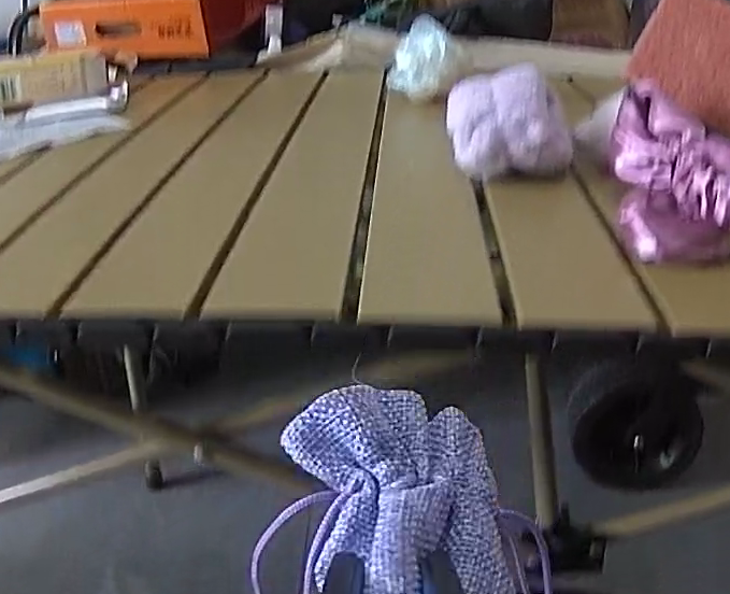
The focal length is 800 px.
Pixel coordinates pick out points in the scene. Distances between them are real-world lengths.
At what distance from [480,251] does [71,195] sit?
0.24 meters

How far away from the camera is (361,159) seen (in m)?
0.49

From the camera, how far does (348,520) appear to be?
15.5 cm

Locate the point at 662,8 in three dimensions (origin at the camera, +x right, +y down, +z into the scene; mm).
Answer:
(175, -176, 434)

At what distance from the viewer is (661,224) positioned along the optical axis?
0.34 metres

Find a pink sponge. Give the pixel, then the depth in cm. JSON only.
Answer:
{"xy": [727, 65], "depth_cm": 41.2}

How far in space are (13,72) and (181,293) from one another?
495 millimetres

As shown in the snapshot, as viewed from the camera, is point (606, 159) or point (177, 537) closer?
point (606, 159)

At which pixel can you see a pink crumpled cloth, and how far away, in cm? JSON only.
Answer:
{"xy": [678, 172], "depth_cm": 36.9}

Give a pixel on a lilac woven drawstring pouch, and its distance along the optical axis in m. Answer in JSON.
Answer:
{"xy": [399, 474], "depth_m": 0.169}

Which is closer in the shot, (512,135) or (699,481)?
(512,135)

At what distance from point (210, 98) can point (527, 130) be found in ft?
1.19

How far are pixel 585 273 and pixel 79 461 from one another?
2.860 ft

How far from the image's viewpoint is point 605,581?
2.671 ft

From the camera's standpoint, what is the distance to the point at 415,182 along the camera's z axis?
45.0 cm

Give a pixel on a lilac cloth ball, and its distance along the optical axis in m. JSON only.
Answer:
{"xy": [512, 124], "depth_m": 0.421}

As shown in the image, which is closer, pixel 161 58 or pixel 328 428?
pixel 328 428

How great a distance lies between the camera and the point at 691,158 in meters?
0.37

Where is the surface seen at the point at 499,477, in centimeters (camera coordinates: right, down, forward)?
(16.9, 22.6, 98.4)

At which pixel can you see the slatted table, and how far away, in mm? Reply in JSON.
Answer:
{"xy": [205, 237], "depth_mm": 378}

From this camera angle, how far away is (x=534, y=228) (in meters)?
0.38

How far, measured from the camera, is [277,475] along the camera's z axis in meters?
0.42
